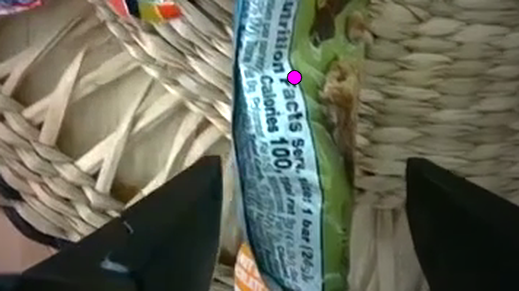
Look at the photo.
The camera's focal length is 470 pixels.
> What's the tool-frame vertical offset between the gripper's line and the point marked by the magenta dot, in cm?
2.7 centimeters up
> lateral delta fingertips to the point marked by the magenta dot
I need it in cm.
0.6 centimeters left
